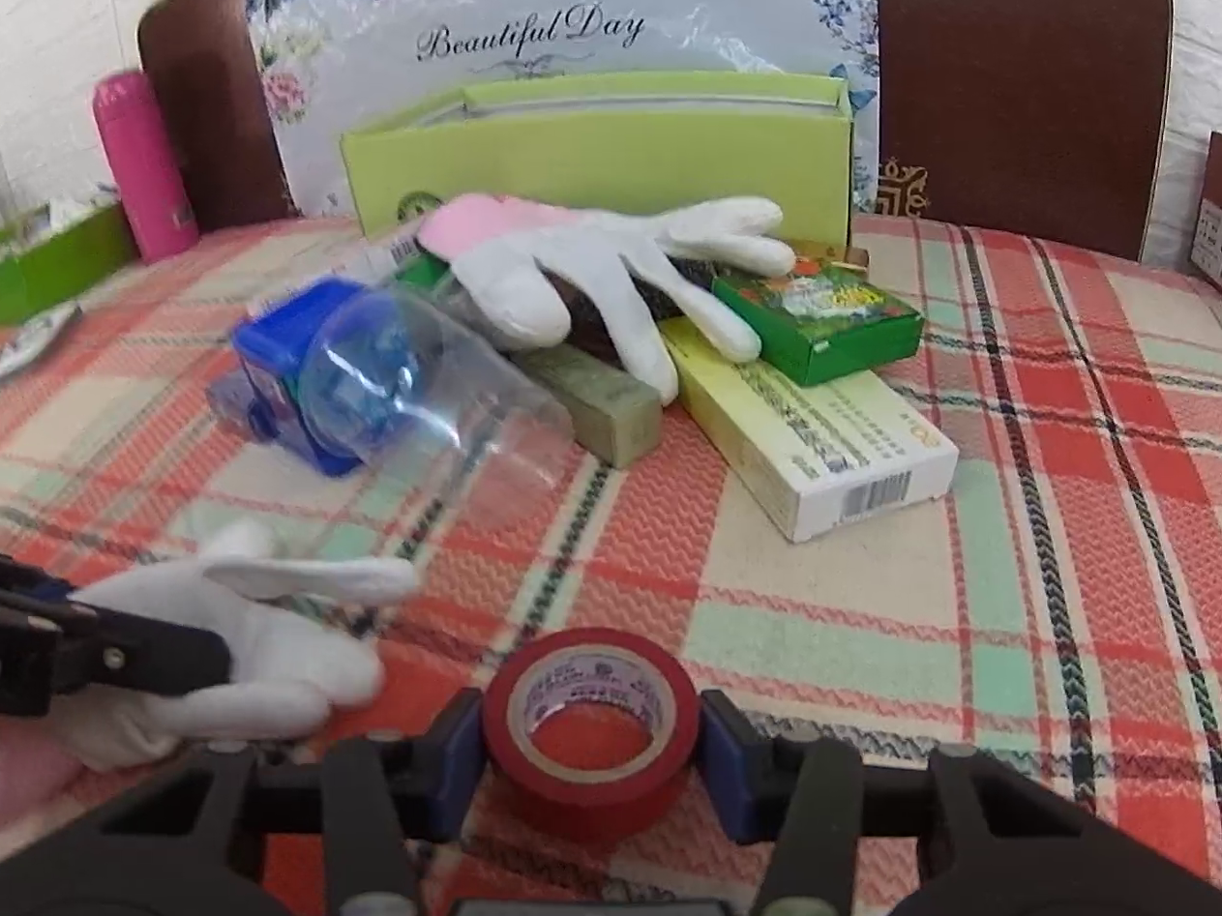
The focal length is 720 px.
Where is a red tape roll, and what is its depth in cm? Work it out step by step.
Position in the image: (620, 670)
Edges: (485, 735), (696, 735)
Apparent size = 696 - 485 = 211 px
True size: about 3.8 cm
Distance from the camera = focal length * true size / apparent size = 720 * 3.8 / 211 = 13.0 cm
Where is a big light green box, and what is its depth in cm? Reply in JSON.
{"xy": [641, 142], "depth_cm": 31.0}
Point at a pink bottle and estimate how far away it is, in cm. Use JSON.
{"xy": [136, 146], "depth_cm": 49.2}
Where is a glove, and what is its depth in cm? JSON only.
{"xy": [496, 242], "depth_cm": 28.4}
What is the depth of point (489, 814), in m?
0.16
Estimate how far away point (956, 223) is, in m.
0.42
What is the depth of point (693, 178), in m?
0.32
